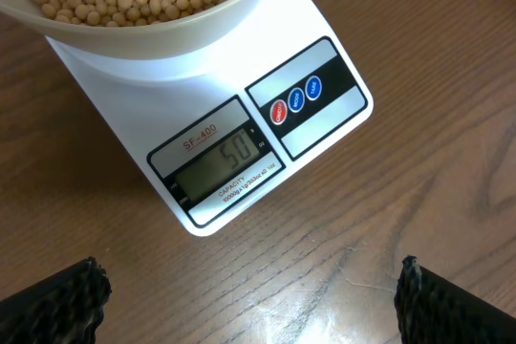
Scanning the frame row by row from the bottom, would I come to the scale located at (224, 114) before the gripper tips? No.
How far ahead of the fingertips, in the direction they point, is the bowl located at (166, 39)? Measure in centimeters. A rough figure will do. The bowl located at (166, 39) is 5 centimeters ahead.
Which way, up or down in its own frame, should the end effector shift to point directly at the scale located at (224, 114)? Shift up.
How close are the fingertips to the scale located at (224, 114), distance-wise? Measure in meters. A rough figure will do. 0.12 meters from the fingertips.
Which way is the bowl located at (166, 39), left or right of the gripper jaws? The bowl located at (166, 39)? left.
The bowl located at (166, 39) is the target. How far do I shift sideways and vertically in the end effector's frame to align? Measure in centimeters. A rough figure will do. It's 3 centimeters left and 7 centimeters up.
